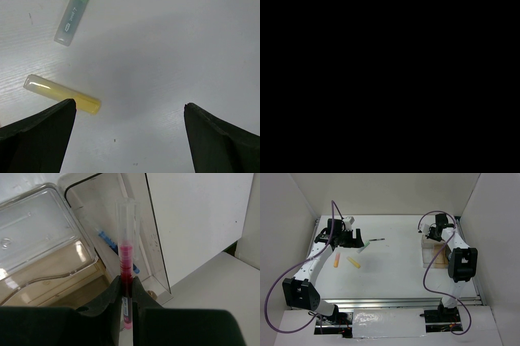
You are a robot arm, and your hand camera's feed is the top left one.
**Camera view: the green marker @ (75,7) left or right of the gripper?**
left

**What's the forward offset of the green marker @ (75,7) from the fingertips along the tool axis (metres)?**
0.207 metres

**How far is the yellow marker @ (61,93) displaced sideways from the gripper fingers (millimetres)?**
112 millimetres left

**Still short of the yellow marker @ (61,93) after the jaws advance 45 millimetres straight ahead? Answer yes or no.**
yes

